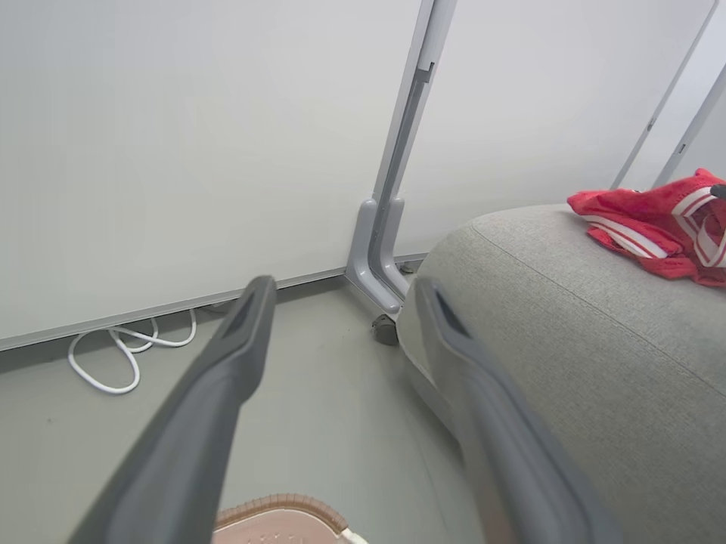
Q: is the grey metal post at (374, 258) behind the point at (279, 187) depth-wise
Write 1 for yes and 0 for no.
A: 1
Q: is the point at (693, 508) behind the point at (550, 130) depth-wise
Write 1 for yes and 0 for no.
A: 0
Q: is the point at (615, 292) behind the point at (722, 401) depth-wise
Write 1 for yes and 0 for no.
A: 1
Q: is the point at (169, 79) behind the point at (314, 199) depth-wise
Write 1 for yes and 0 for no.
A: 0
